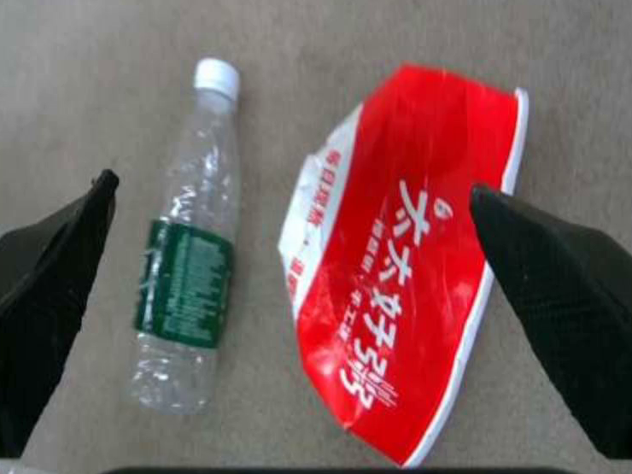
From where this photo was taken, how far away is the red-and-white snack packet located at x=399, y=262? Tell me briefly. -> Looking through the camera, the red-and-white snack packet located at x=399, y=262 is about 0.208 m away.
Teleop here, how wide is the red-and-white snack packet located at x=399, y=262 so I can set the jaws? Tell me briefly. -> The red-and-white snack packet located at x=399, y=262 has a width of 0.102 m.
